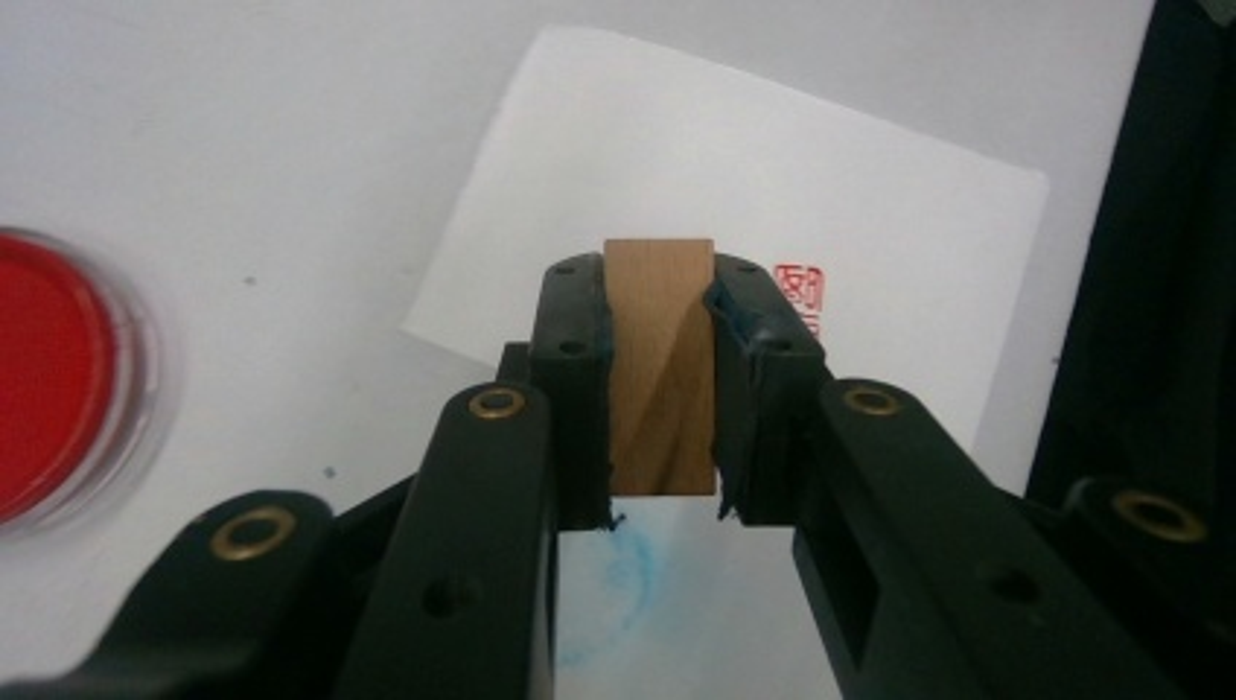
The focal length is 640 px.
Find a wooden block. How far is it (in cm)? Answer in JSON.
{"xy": [657, 269], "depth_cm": 10.2}
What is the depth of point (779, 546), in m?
0.158
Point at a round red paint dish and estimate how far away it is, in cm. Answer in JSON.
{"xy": [80, 368], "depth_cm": 15.6}
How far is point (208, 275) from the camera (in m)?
0.174
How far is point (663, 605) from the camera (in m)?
0.157
